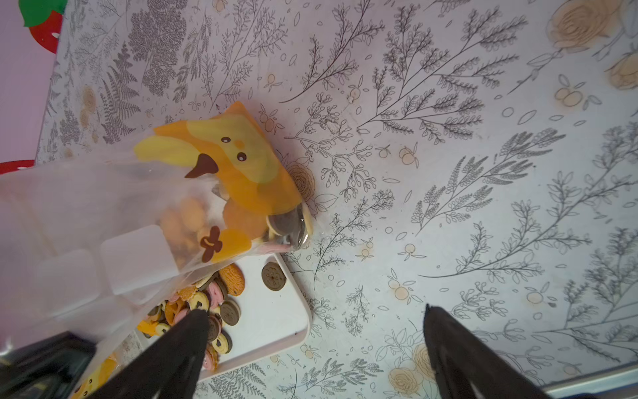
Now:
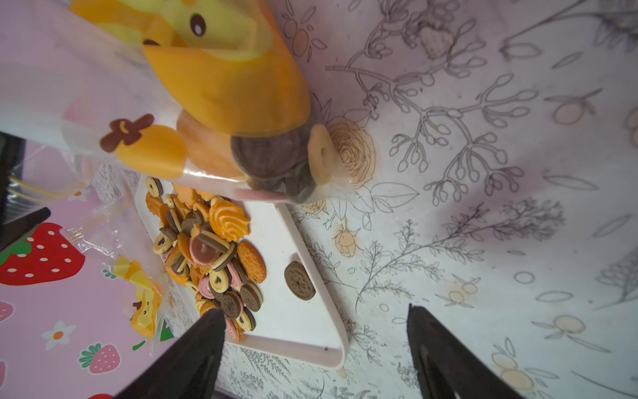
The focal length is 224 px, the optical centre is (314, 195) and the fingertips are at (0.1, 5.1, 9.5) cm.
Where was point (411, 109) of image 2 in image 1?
[327, 155]
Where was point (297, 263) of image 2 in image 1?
[271, 263]
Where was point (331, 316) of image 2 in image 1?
[299, 298]
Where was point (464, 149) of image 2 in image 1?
[352, 172]
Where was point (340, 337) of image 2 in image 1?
[307, 314]
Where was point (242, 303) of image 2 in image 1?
[220, 324]
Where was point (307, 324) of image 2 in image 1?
[279, 315]
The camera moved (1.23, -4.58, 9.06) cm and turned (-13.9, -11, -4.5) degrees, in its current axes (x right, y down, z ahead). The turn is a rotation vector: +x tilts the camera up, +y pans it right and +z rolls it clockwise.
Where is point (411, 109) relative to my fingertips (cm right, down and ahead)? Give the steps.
Match in image 1: (327, 155)
Lens distortion: small
Without the rotation = (327, 155) rotated by (13.9, 11, 4.5) degrees = (380, 96)
Disparity in x = 380 - 411 = -31 px
Pixels from centre = 380 - 314 = 66 px
Depth = (focal length × move right - pixels from centre × move ahead) / disparity = (224 × 1.23 - 66 × 9.06) / (-31) = (275.52 - 597.96) / (-31) = -322.44 / (-31) = 10.4 cm
Right of the camera ≈ 4.5 cm
Down from the camera ≈ -3.7 cm
From the fingertips = (right, down, depth) - fingertips = (4.5, -3.7, 10.4) - (0.1, 5.1, 9.5) = (4.4, -8.8, 0.9) cm
Would closing now pinch that exact spot? no
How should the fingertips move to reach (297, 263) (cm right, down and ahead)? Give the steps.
Match in image 1: (271, 263)
Lens distortion: small
Without the rotation = (271, 263) rotated by (13.9, 11, 4.5) degrees = (313, 204)
Disparity in y = 204 - 263 = -59 px
Pixels from centre = 204 - 195 = 9 px
Depth = (focal length × move down - pixels from centre × move ahead) / disparity = (224 × (-4.58) - 9 × 9.06) / (-59) = (-1025.92 - 81.54) / (-59) = -1107.46 / (-59) = 18.8 cm
Right of the camera ≈ -1.5 cm
Down from the camera ≈ 5.3 cm
From the fingertips = (right, down, depth) - fingertips = (-1.5, 5.3, 18.8) - (0.1, 5.1, 9.5) = (-1.6, 0.2, 9.3) cm
Would closing now pinch that exact spot? no
